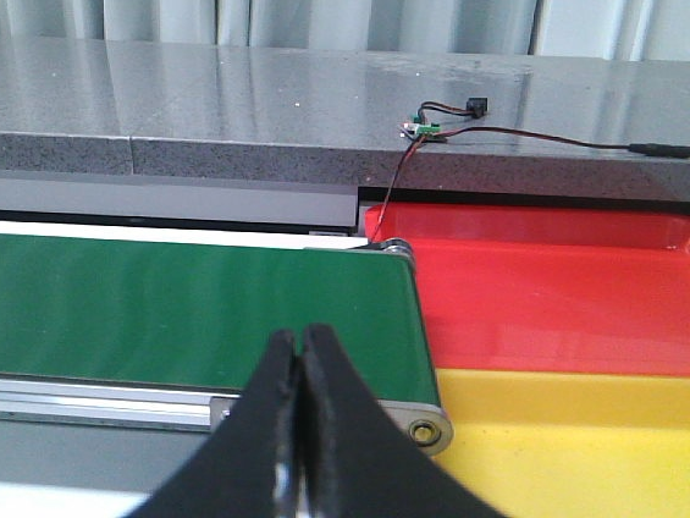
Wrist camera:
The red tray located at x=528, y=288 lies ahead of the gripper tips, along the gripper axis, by 36.4 cm.
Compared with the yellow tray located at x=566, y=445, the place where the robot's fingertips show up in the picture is higher.
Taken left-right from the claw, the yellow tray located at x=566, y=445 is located 15.3 cm right.
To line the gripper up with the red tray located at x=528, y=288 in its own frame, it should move 19.3 cm right and 17.3 cm down.
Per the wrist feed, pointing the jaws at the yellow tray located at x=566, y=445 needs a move down.
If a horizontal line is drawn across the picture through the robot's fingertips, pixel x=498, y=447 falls below it.
